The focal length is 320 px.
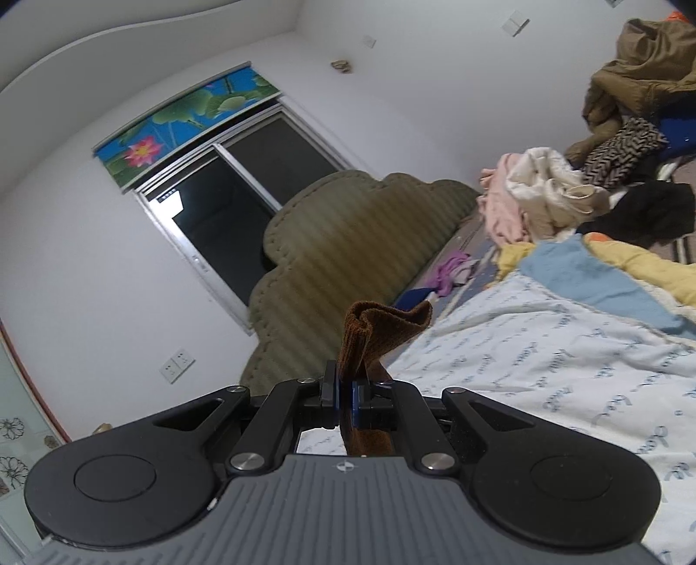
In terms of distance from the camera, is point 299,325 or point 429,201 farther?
point 429,201

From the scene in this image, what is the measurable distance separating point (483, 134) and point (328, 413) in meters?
2.286

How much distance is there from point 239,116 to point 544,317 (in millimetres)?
1989

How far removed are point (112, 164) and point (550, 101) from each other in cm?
258.2

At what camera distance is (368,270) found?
5.624ft

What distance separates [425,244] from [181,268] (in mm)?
1366

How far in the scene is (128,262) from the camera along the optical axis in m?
1.342

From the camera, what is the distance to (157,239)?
1.431m

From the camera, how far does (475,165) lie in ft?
6.805

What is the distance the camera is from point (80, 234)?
1.264 metres

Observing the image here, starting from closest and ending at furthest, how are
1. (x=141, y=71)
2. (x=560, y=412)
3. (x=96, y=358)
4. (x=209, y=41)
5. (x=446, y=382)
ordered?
(x=560, y=412) < (x=446, y=382) < (x=96, y=358) < (x=141, y=71) < (x=209, y=41)

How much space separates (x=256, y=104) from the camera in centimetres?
178.1

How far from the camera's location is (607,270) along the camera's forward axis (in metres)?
0.368

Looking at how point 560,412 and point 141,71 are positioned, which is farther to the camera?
point 141,71

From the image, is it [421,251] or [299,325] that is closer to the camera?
[299,325]

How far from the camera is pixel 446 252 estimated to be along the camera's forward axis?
1.715m

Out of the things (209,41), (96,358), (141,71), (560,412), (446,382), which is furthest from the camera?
(209,41)

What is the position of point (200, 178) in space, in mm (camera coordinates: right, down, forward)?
(-830, -646, 1649)

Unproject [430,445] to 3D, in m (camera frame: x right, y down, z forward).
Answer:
(0.018, 0.033, 0.062)

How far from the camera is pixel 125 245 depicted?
1.356m

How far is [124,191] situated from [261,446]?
1892mm

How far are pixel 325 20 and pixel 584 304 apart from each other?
271.1 centimetres

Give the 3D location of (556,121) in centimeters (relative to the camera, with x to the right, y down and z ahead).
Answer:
(127.5, -102.9, 145.4)
